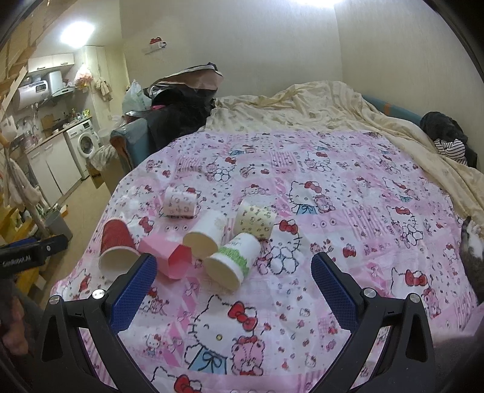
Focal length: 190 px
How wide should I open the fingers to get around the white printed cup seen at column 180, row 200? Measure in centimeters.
8 centimetres, roughly.

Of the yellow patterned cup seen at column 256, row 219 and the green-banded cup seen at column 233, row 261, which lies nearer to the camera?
I'd say the green-banded cup.

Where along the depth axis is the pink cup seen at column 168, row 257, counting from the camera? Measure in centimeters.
It's about 27 centimetres away.

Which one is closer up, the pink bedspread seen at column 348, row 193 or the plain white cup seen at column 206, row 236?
The plain white cup is nearer.

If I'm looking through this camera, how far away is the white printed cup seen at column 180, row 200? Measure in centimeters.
40 centimetres from the camera.

